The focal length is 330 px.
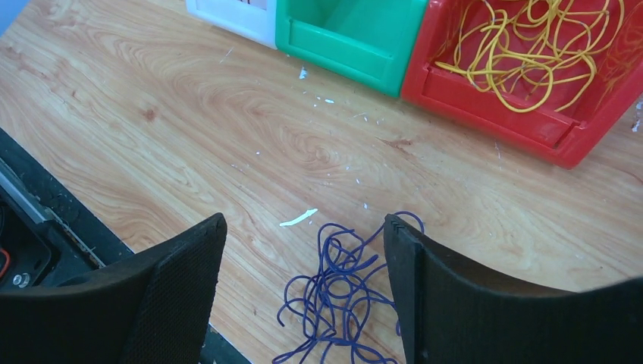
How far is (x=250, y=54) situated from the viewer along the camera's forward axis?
332 millimetres

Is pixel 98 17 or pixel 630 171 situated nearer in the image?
pixel 630 171

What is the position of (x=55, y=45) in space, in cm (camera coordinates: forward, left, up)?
(43.3, 35.3, 18.1)

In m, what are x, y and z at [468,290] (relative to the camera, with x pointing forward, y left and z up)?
(0.066, -0.031, -0.023)

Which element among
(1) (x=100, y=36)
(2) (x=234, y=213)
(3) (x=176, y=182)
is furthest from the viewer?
(1) (x=100, y=36)

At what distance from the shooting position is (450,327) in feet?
0.244

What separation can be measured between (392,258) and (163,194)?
0.255m

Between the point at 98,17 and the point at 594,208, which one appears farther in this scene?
the point at 98,17

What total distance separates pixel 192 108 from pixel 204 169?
0.071 m

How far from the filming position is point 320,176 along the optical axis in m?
0.272

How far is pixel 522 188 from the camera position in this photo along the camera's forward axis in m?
0.226

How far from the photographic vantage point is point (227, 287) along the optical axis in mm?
266

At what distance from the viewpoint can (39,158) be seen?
37.7 centimetres

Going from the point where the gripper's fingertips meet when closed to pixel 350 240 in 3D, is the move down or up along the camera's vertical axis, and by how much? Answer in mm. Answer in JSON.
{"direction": "down", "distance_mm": 26}

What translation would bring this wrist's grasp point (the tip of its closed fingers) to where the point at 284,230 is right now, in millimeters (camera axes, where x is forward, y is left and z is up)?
(118, 22, -21)

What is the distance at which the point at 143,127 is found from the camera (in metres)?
0.344

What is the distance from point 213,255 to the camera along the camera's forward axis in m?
0.128

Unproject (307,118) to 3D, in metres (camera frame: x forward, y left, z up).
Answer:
(0.291, 0.010, 0.055)

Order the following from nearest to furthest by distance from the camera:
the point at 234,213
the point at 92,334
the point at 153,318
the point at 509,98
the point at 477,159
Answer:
the point at 92,334, the point at 153,318, the point at 509,98, the point at 477,159, the point at 234,213

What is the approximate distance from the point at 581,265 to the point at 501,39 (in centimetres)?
15.5

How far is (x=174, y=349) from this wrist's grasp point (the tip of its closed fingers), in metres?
0.072

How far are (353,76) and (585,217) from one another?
0.186m

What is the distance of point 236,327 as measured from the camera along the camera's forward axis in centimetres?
25.4

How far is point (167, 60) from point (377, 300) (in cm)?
33.4

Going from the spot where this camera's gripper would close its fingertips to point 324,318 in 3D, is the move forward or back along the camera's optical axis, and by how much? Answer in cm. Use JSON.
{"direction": "forward", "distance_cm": 8.8}

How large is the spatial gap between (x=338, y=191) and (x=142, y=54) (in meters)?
0.296

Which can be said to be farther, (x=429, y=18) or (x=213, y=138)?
(x=213, y=138)
